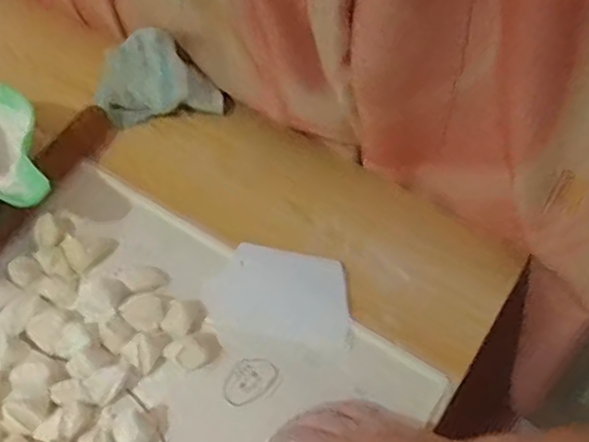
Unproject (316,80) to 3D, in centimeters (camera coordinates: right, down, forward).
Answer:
(1.9, -12.0, 53.8)

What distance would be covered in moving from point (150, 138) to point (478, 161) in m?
0.318

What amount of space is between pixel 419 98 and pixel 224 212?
199mm

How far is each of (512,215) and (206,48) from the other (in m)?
0.348

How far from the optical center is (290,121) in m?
0.607

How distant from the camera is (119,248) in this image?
548 millimetres

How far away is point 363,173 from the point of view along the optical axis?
620 mm

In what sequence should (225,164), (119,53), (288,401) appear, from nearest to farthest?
1. (288,401)
2. (225,164)
3. (119,53)

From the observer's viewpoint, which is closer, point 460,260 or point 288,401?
point 288,401

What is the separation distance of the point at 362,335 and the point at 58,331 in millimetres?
232

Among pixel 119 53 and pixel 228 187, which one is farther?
pixel 119 53

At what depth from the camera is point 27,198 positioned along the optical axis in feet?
1.615

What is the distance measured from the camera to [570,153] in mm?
473

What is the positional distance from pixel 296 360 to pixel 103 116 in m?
0.316

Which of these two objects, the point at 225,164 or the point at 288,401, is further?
the point at 225,164

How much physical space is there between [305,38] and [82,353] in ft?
0.976

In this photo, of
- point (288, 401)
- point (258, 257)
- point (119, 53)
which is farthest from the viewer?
point (119, 53)

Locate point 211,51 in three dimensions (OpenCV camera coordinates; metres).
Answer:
(-0.086, -0.175, 0.651)

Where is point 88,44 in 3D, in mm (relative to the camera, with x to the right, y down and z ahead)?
(-238, -203, 734)

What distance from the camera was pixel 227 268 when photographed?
1.761 feet

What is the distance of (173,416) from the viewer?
45.0 centimetres

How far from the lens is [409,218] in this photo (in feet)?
1.964

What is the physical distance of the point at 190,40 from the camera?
2.172 feet
